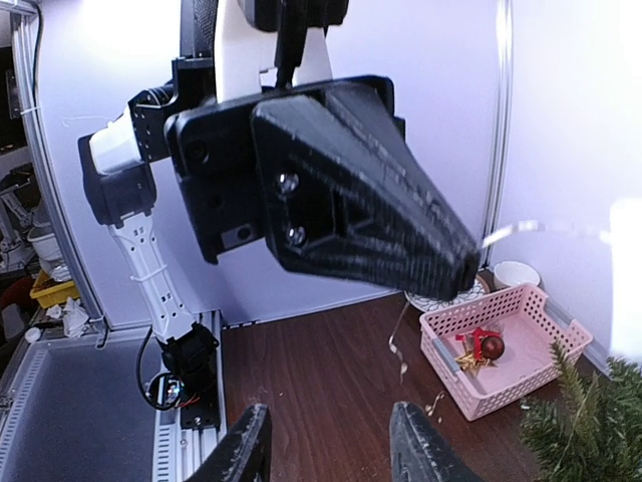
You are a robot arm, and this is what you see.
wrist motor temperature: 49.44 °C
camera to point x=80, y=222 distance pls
Roughly 57.3 cm
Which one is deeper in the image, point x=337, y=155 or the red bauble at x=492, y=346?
The red bauble at x=492, y=346
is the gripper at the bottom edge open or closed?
it's open
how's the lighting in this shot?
it's bright with a cool purplish tint, and the right side looks washed out.
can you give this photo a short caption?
robot arms over a dark wooden table
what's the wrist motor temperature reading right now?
the wrist motor is reading 49.44 °C.
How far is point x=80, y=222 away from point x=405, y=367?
Roughly 70.6 cm
